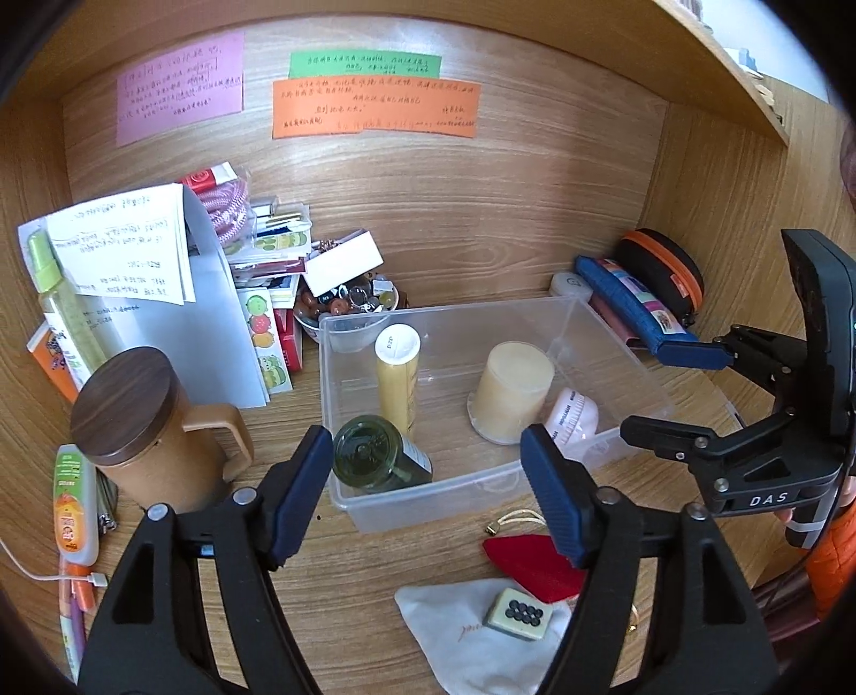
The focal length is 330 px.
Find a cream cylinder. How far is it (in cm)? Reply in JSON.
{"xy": [506, 401], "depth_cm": 23.5}
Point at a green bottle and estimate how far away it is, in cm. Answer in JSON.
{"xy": [373, 459], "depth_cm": 15.5}
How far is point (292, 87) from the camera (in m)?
0.215
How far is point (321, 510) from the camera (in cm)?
21.1
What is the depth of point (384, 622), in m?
0.153
